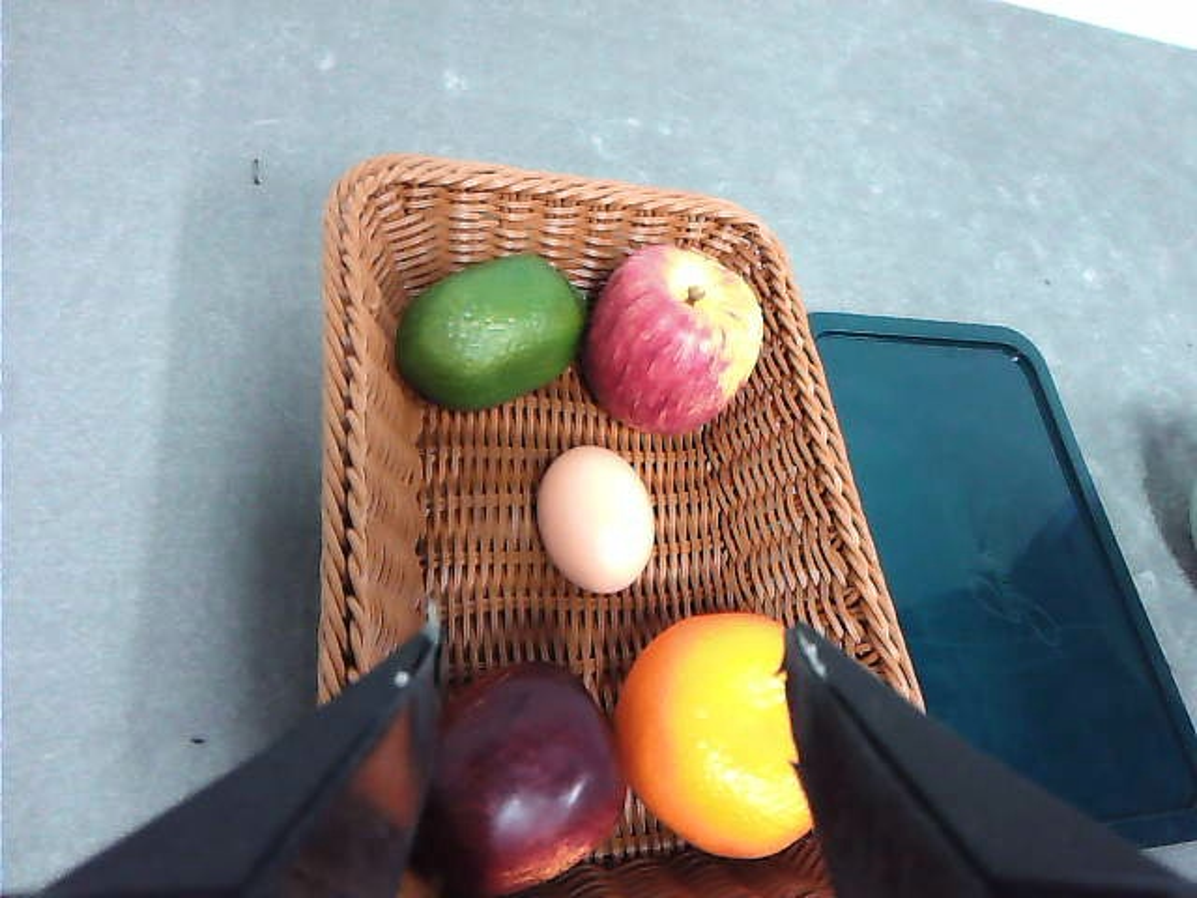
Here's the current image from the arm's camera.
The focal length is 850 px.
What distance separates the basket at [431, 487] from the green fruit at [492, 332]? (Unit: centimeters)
Around 6.8 cm.
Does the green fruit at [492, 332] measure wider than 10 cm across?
no
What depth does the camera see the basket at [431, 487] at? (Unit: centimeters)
It's 33.7 cm away.
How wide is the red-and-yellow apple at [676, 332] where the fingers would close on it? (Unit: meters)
My estimate is 0.068 m.
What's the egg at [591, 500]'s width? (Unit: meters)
It's about 0.044 m across.
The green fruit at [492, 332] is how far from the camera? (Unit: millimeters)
It's 318 mm away.
